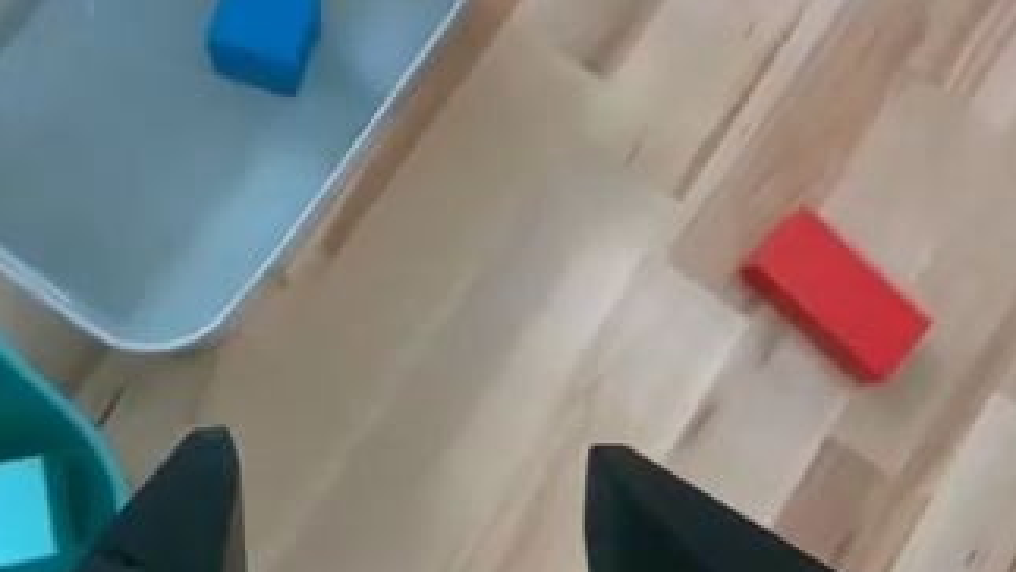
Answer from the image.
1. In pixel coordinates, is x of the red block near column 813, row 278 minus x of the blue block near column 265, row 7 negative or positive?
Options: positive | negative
positive
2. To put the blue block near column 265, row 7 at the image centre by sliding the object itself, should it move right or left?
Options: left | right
right
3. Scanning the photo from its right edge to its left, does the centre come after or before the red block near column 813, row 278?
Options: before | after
after
